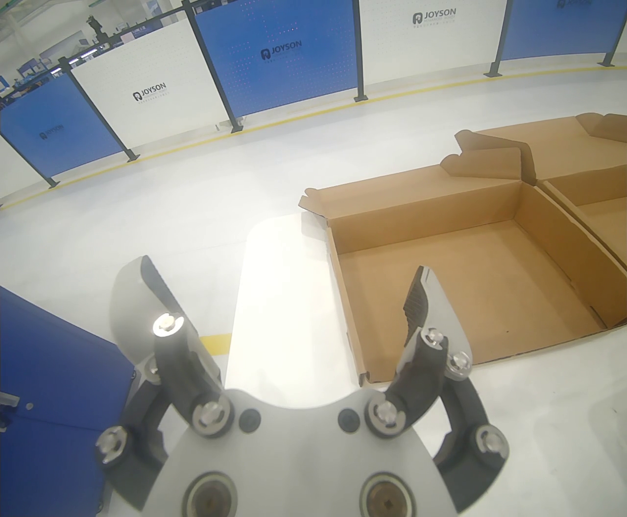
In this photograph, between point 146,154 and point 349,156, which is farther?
point 146,154

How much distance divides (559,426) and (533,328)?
101 mm

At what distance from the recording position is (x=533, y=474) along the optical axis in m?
0.200

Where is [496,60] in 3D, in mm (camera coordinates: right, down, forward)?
(2065, -2075, 2315)

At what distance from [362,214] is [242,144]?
2.449 metres

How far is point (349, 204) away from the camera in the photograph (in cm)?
39.5

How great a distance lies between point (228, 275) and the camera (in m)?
1.294

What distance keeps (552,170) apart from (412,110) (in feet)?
7.324

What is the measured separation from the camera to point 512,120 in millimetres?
1637

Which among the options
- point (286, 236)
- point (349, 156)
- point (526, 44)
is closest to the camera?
point (286, 236)

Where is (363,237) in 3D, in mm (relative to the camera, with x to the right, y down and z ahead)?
(111, -34, 391)

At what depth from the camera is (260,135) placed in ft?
7.932

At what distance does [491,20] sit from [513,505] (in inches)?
138.61

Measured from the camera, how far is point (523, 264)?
329 mm

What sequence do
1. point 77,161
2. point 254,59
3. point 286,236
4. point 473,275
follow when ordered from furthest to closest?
point 77,161, point 254,59, point 286,236, point 473,275

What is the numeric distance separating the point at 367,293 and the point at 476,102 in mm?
2585

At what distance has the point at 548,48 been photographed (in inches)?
88.78

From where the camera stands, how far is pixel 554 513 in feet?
0.604

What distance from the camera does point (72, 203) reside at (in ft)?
7.657

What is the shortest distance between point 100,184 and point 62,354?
106.38 inches

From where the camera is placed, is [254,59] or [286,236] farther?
[254,59]

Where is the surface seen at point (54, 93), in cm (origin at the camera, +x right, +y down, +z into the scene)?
(-259.3, -171.7, 229.3)

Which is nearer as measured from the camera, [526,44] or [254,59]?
[254,59]
